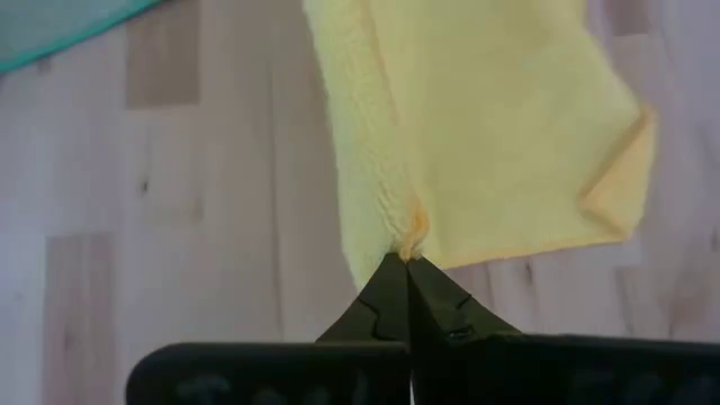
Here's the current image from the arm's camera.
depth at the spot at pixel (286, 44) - 22.9 cm
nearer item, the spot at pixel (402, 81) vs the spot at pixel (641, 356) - the spot at pixel (641, 356)
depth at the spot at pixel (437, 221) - 21.5 cm
